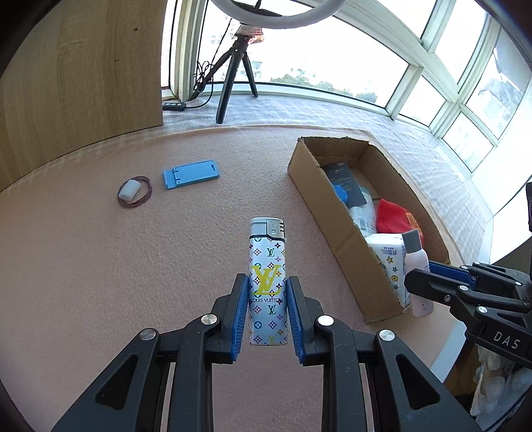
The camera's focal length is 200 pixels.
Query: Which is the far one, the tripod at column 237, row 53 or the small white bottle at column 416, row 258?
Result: The tripod.
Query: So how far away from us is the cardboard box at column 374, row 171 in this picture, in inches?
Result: ~12.9 in.
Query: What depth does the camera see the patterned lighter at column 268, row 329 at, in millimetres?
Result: ~105 mm.
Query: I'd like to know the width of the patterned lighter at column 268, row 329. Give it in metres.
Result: ~0.021 m.
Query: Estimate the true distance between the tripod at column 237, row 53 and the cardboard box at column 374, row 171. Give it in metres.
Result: ~0.352 m.
